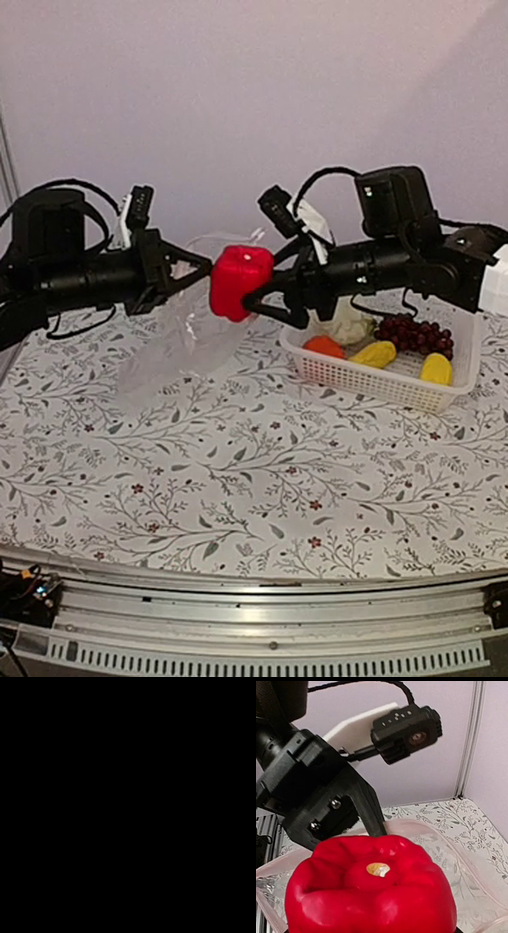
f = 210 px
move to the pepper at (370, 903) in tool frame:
1 mm left; 34 mm up; 12 mm back
